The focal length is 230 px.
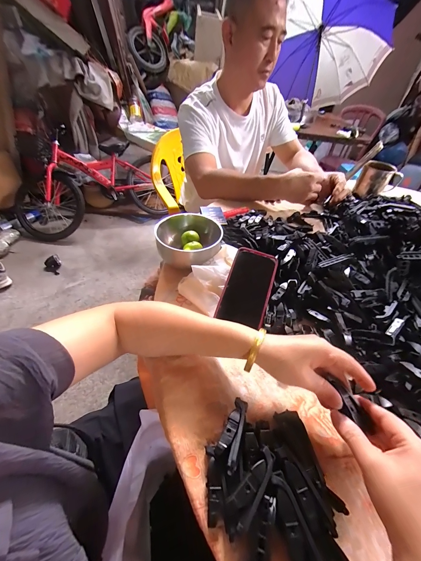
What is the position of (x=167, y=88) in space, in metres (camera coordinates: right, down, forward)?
(-0.337, -1.522, 1.837)

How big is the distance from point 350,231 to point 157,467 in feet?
2.300

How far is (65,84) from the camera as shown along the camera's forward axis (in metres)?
1.231

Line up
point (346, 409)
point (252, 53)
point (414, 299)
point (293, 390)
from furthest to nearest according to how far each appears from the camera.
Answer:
point (252, 53) > point (414, 299) > point (293, 390) > point (346, 409)

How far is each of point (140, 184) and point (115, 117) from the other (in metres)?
0.408

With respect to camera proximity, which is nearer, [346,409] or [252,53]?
[346,409]

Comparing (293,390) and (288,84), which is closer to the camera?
(293,390)

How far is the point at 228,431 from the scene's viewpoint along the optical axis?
0.257m

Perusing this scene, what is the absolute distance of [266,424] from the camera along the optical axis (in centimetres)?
27.8

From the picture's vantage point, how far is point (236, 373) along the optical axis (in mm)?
331

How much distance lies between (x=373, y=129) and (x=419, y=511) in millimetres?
2529

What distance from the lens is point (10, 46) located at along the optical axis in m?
1.040

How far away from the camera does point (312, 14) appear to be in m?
1.647

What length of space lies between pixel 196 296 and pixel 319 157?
2.284m

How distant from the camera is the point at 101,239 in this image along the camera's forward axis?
162.5cm

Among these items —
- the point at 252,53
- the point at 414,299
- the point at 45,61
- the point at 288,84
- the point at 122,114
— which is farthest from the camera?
the point at 288,84

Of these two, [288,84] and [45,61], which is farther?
[288,84]

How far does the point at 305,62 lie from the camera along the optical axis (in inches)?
68.75

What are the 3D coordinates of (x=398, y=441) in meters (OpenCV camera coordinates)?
(0.175, 0.150, 0.216)

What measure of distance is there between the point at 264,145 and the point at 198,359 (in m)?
0.864

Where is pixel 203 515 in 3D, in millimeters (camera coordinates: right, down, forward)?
(-7, 235, 231)

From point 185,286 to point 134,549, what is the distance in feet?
1.450

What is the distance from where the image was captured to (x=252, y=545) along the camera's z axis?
0.208 meters
